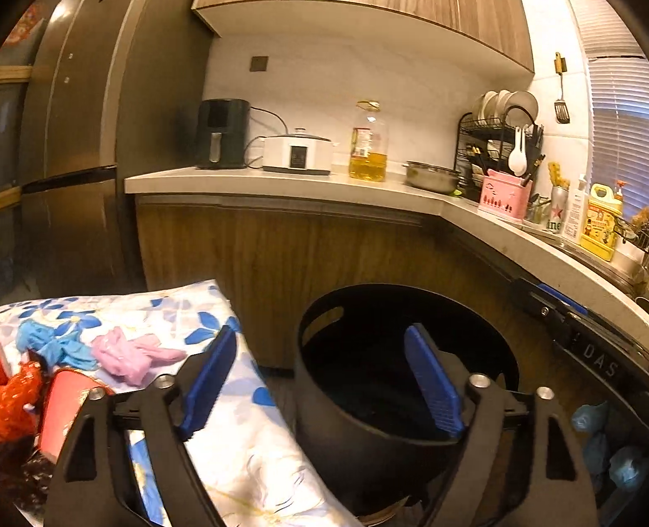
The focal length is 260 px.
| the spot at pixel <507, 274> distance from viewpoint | 16 in |
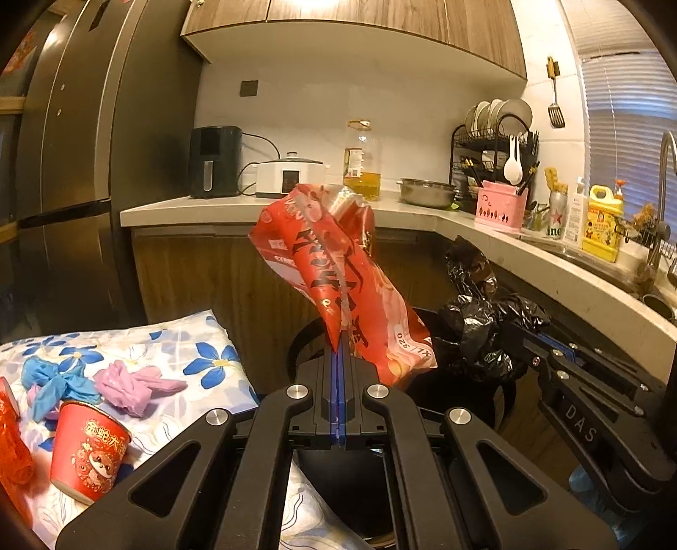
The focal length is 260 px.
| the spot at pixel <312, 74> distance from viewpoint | 39 in |
